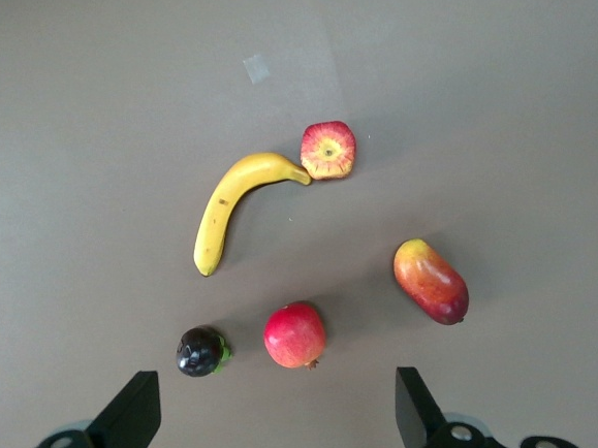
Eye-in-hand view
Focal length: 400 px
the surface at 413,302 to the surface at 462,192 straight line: 15.9 cm
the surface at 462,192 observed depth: 50.2 cm
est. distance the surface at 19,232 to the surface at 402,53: 55.5 cm
